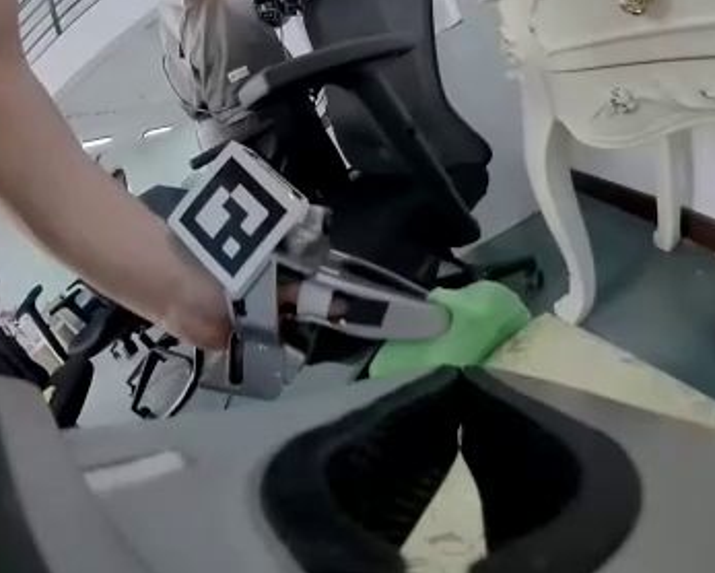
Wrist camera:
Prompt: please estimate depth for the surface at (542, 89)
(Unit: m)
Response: 0.325

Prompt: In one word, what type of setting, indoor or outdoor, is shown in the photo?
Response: Indoor

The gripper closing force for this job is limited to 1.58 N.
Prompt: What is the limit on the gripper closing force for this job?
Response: The gripper closing force is limited to 1.58 N.

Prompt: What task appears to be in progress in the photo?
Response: Handling a soft item with grippers

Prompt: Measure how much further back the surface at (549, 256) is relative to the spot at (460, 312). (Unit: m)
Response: 0.644

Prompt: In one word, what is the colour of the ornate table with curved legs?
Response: White

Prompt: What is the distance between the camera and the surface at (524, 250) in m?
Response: 0.973

